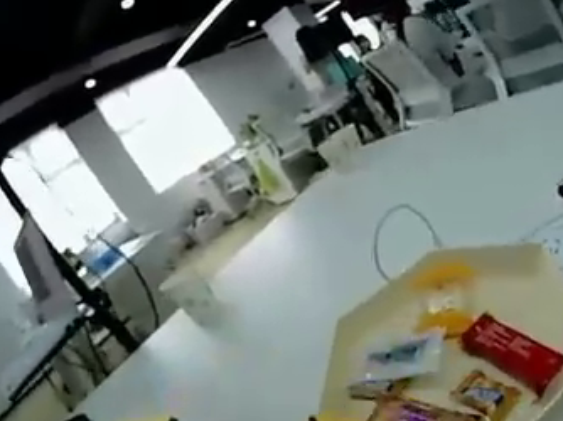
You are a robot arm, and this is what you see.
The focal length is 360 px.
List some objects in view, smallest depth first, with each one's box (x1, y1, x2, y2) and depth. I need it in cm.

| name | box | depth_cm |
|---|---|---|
| yellow snack packet | [411, 261, 475, 338] | 28.5 |
| computer monitor | [13, 216, 78, 323] | 70.4 |
| white office chair | [362, 40, 453, 130] | 159.8 |

